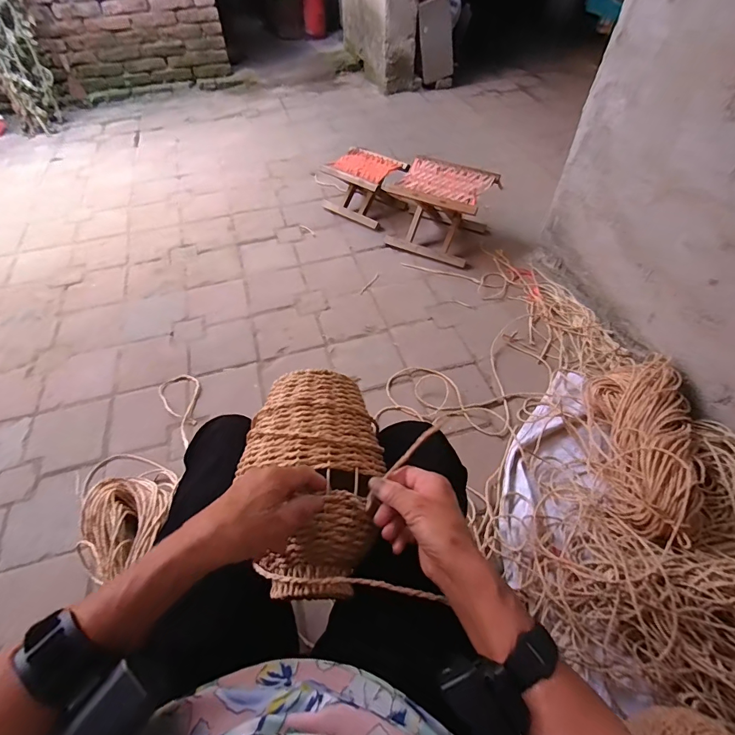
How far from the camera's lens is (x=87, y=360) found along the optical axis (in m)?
1.22

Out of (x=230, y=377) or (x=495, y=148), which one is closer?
(x=230, y=377)

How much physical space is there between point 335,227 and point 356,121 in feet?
3.34

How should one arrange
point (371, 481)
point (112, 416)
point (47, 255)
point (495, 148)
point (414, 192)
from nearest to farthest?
point (371, 481) < point (112, 416) < point (414, 192) < point (47, 255) < point (495, 148)

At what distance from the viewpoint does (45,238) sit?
1.64 m

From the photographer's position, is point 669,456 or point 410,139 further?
point 410,139

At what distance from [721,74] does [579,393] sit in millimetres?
734

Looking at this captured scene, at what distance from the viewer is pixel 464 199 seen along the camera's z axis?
1360 millimetres

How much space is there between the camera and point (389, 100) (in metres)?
2.45

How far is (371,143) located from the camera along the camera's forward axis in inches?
84.41

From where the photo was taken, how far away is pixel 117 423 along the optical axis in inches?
41.86

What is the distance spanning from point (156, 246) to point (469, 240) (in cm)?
122.2

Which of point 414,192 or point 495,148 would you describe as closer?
point 414,192

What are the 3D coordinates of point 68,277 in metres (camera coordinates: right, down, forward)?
(-1.098, -0.332, 1.481)

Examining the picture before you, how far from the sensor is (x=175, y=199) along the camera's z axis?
5.905 feet

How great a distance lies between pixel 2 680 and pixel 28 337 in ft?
4.57

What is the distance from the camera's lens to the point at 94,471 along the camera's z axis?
3.234 ft

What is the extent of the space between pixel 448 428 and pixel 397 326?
1.284 ft

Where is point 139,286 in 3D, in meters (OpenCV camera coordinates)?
(-0.819, -0.292, 1.443)

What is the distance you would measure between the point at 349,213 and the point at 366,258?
0.30 metres

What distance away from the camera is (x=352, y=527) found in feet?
1.34

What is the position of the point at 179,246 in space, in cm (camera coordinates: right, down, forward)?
(-74.3, -47.7, 158.8)

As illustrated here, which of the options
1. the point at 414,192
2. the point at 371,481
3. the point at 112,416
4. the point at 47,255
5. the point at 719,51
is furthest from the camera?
the point at 47,255
